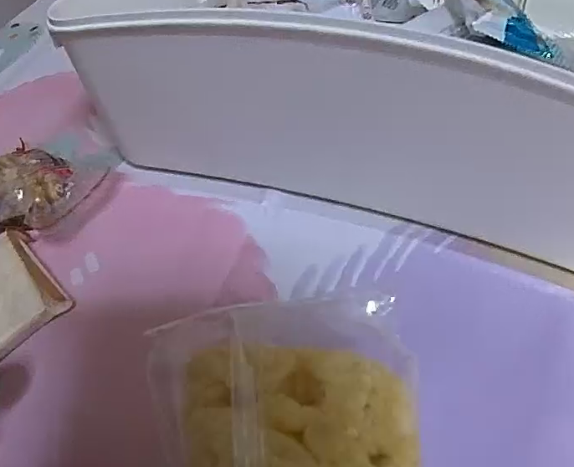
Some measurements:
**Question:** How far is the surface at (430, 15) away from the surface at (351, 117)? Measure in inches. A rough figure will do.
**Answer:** 6 in

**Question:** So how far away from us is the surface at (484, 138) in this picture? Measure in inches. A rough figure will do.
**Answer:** 6 in

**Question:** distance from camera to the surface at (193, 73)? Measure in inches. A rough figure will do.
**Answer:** 7 in

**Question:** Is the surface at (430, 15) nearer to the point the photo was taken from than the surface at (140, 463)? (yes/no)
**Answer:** no

